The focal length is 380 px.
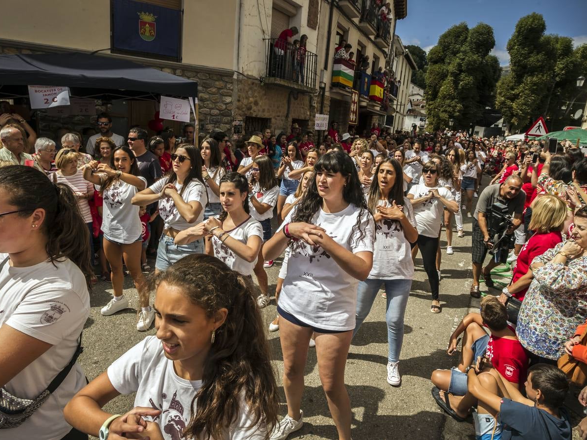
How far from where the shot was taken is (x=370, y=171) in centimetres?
547

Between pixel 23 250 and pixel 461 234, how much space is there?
823 cm

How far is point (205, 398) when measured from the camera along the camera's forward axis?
4.32 ft

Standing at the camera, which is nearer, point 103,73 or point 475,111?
point 103,73

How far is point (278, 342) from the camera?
382 centimetres

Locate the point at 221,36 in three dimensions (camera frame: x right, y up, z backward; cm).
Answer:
(-190, 485, -994)

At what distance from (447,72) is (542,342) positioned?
2806 cm

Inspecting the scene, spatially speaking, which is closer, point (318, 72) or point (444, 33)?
point (318, 72)

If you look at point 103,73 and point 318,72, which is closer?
point 103,73

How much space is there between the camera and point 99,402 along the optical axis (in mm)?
1401

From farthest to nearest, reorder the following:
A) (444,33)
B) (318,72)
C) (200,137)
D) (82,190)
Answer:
(444,33) → (318,72) → (200,137) → (82,190)

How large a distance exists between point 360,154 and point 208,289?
5586 millimetres

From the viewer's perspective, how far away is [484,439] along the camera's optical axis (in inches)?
97.9

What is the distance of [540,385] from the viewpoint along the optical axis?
231 centimetres

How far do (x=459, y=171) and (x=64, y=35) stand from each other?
9.36 metres

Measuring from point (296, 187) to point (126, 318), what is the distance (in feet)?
12.0

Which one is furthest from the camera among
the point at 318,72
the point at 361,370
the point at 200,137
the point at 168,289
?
the point at 318,72

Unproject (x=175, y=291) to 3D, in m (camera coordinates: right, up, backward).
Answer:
(-0.42, -0.25, -1.32)

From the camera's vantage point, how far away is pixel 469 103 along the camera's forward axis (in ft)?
87.9

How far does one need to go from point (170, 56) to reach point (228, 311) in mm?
9687

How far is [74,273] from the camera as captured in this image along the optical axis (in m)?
1.61

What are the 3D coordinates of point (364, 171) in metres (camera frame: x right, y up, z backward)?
(1.02, 0.70, -5.43)

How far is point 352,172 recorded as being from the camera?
2432 millimetres
